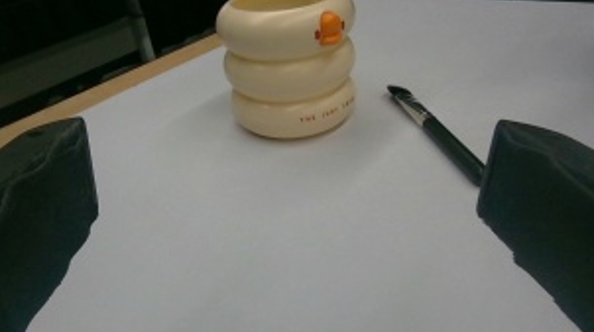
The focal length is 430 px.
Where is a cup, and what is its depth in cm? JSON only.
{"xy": [284, 22], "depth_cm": 28.1}
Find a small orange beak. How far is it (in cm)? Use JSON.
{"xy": [331, 26], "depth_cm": 28.0}
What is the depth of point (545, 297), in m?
0.192
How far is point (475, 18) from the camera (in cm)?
51.4
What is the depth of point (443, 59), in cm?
42.4
